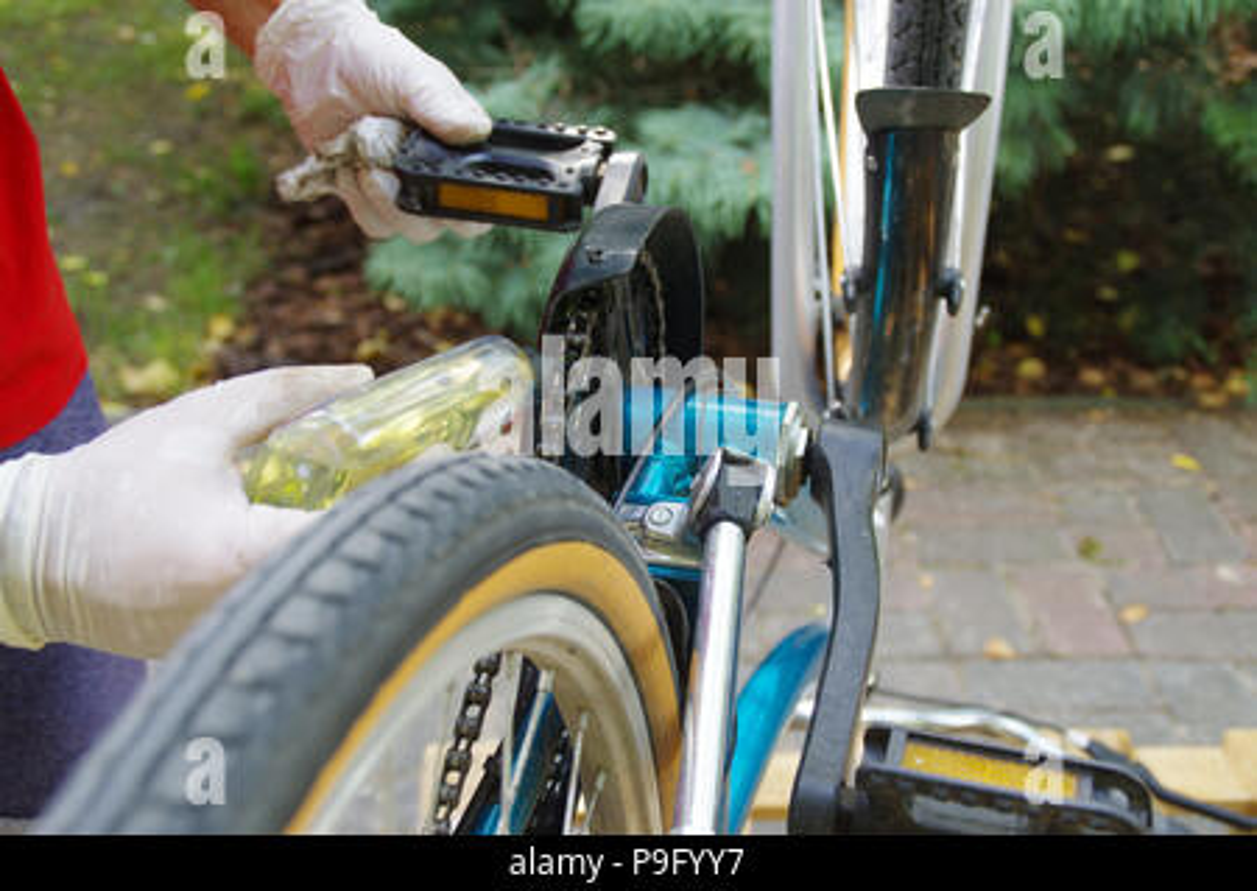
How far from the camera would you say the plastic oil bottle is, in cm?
about 69.1 centimeters
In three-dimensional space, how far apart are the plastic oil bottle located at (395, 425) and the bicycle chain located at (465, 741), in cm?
about 13.9 centimeters
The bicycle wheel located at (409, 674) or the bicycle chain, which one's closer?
the bicycle wheel
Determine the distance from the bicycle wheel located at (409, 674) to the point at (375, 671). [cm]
about 2.0 centimeters
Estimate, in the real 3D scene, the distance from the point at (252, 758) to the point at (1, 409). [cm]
about 45.6 centimeters
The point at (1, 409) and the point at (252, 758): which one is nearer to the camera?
the point at (252, 758)
